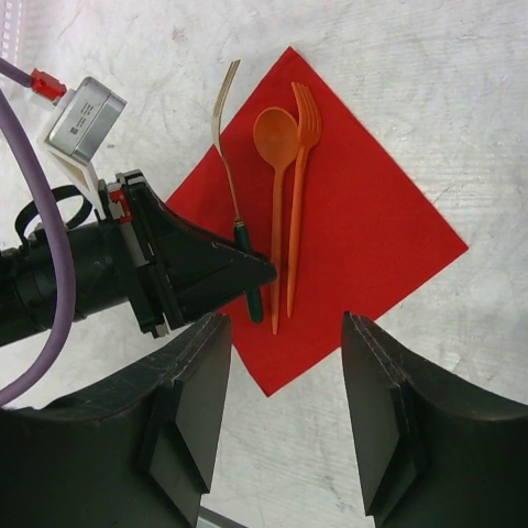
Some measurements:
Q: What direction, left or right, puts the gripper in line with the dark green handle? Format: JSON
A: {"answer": "left"}
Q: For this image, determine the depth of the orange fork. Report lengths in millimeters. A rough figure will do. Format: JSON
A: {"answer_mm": 312}
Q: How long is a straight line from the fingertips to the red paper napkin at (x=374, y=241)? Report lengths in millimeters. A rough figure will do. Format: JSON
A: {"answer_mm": 175}
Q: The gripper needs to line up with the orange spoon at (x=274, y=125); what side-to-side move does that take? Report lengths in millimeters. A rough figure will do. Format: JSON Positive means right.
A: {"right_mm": -6}
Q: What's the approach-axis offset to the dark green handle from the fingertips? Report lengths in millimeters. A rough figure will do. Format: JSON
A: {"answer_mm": 131}
